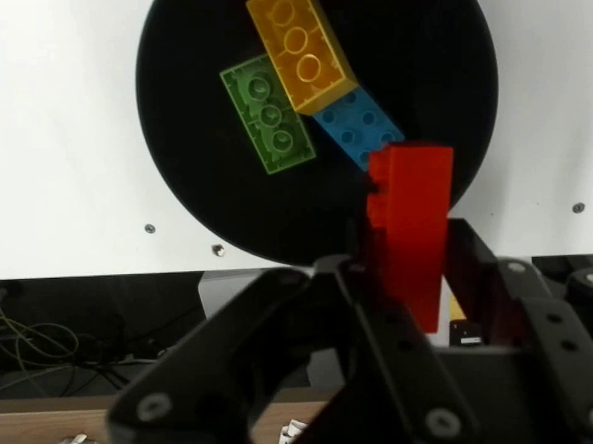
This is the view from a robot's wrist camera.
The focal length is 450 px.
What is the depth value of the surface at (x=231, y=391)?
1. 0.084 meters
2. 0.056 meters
1. 0.084 meters
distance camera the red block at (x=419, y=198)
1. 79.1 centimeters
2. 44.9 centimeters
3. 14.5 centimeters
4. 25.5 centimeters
3. 14.5 centimeters
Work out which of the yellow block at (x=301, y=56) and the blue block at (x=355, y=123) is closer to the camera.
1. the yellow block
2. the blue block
1. the yellow block
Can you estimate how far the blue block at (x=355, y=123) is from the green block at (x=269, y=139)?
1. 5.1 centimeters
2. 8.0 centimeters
1. 5.1 centimeters
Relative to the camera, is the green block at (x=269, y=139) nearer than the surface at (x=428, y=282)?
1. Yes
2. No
2. No
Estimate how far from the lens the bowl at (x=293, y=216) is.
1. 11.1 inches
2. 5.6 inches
1. 11.1 inches
